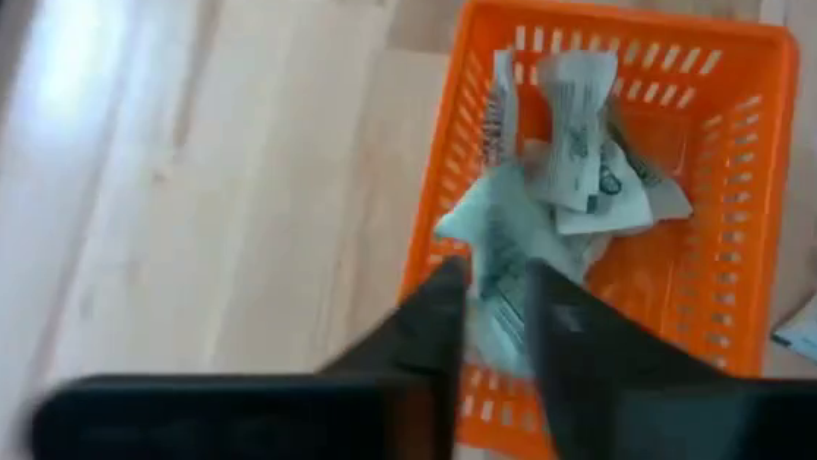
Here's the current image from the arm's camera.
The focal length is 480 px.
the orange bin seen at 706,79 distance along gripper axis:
8 centimeters
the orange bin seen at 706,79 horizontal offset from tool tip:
Right by 8 centimeters
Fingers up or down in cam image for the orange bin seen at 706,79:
Up
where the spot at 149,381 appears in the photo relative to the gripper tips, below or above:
Below
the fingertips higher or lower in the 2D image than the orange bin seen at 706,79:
Lower
